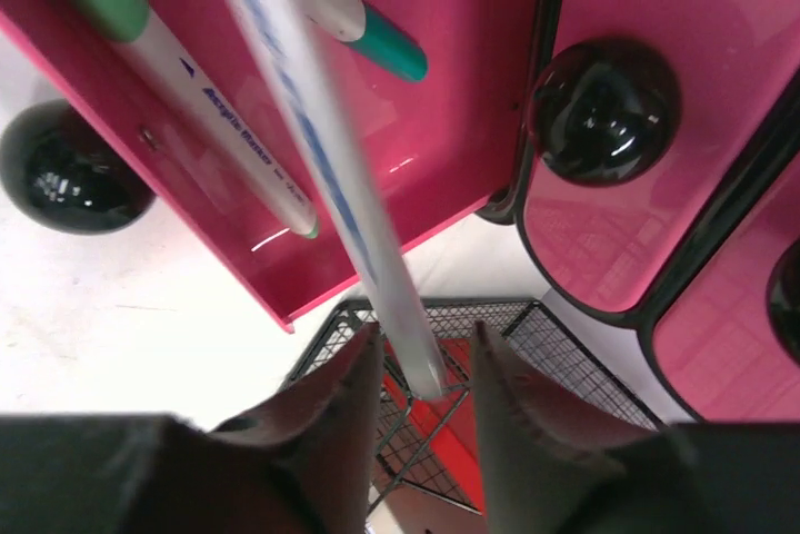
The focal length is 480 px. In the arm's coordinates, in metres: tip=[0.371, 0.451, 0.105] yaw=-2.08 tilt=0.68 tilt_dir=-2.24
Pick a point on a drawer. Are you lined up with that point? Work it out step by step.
Drawer: pixel (447, 121)
Going straight down, the gripper lands at: (315, 203)
Gap right in the picture ~ 0.061 m
Gap up in the picture ~ 0.007 m
Picture right, in the arm's axes = (cos(yaw), sin(yaw)) = (cos(-2.08), sin(-2.08)) = (-0.487, -0.873)
Picture up, in the arm's axes = (-sin(yaw), cos(yaw)) = (0.873, -0.487)
Move = gap right * picture right + gap up * picture up = 0.061 * (-0.487, -0.873) + 0.007 * (0.873, -0.487) = (-0.024, -0.057) m
Target = tip + move = (0.371, 0.451) + (-0.024, -0.057) = (0.347, 0.394) m
Distance to move = sqrt((-0.024)**2 + (-0.057)**2) = 0.062 m
Lined up (within 0.02 m)? 0.062 >= 0.02, so no
